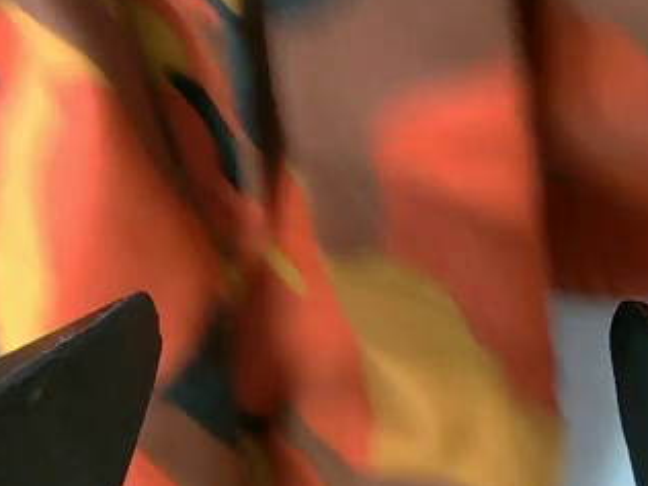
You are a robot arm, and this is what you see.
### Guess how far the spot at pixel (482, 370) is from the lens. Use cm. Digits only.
15.7

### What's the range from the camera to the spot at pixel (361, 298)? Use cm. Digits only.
16.6

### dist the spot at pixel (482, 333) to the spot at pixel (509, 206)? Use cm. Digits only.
2.7

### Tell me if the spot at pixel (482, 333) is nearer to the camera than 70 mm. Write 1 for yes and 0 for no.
0

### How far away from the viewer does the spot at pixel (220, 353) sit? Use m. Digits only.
0.188

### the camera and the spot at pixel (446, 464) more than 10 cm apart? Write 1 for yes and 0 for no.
1

